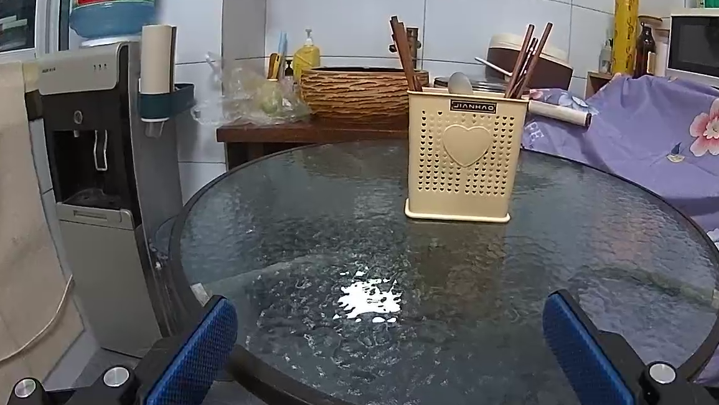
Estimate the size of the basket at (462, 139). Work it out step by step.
Real size ≈ 13.2 cm
Opposite edges: (409, 153), (518, 158)
Apparent size = sqrt((518 - 409)^2 + (158 - 153)^2) = 109 px
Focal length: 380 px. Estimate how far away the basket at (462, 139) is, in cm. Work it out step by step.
Depth = focal length * real size / apparent size = 380 * 13.2 / 109 = 46.0 cm
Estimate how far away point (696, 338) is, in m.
0.239
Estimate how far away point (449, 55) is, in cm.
136.0
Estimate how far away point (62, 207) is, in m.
0.771
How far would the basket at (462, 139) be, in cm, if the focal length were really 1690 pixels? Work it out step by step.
Depth = focal length * real size / apparent size = 1690 * 13.2 / 109 = 204.7 cm
